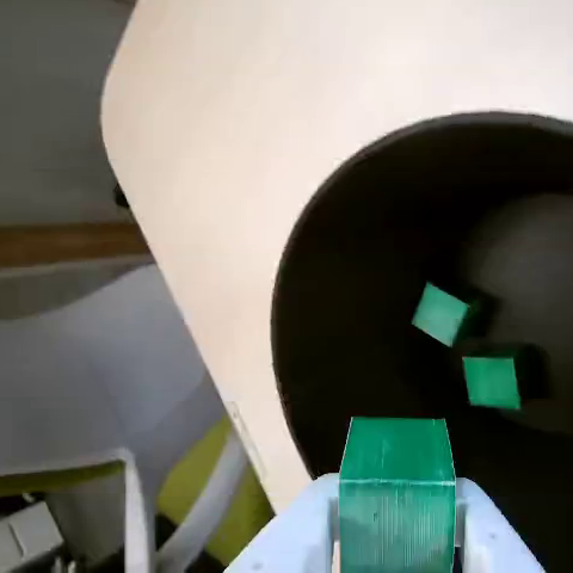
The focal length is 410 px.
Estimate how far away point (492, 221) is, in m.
0.166
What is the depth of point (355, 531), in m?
0.083
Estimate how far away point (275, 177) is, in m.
0.217
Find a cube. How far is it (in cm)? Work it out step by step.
Location: (396, 487)
Endpoints: (338, 494), (455, 494)
Size in the image = 455 − 338 = 117 px
Real size ≈ 2.2 cm
Depth = focal length × real size ÷ size in the image = 410 × 2.2 ÷ 117 = 7.7 cm
